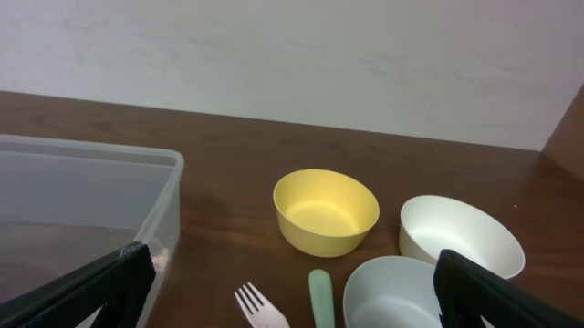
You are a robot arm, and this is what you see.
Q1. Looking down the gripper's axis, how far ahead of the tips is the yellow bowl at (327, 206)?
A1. Around 26 cm to go.

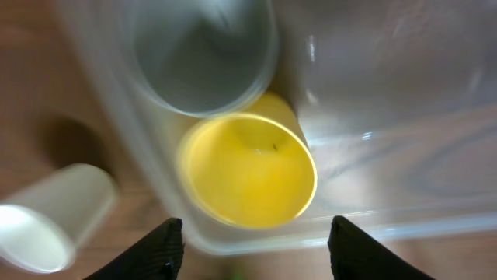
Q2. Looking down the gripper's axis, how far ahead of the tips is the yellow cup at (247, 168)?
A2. Around 10 cm to go.

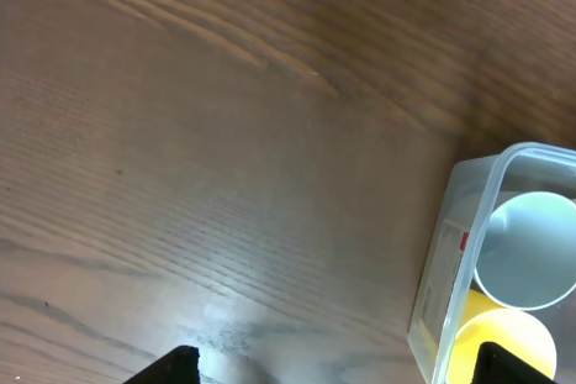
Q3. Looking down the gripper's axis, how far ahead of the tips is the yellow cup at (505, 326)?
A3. Around 15 cm to go.

